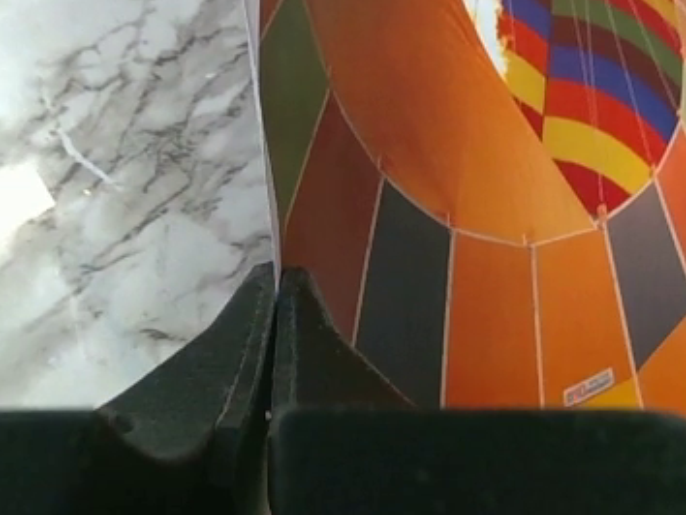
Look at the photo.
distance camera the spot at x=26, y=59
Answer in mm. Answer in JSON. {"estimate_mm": 229}
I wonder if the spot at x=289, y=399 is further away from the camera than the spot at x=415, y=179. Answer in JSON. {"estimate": false}
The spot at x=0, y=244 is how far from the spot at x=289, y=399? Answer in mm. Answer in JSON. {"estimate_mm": 178}
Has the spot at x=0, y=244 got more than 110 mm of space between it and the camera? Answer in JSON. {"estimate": true}
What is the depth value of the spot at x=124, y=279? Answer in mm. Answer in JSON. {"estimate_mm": 242}
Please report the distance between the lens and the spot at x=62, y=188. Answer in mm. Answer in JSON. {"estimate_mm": 235}
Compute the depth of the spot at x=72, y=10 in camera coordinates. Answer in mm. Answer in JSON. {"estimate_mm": 232}
